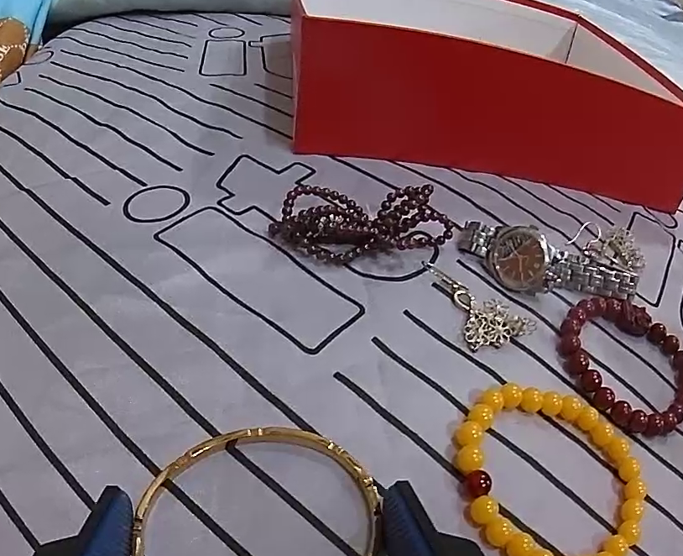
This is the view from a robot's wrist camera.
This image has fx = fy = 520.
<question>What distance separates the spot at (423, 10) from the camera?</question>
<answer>approx. 34.7 cm</answer>
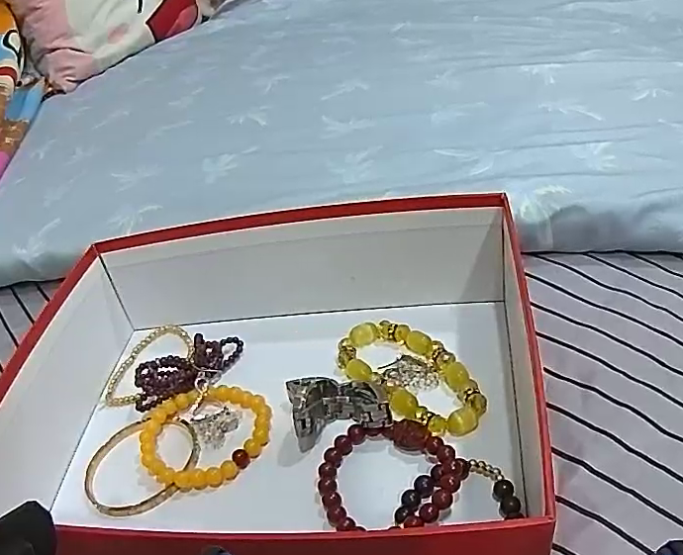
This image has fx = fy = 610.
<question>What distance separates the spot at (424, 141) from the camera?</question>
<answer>approx. 42.0 cm</answer>
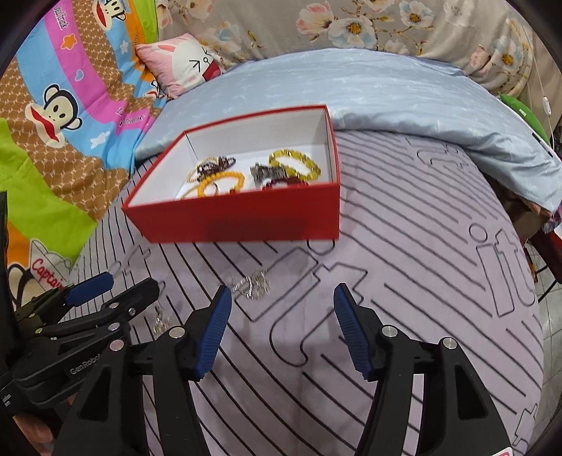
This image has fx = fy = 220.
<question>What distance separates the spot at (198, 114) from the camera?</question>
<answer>approx. 41.9 cm</answer>
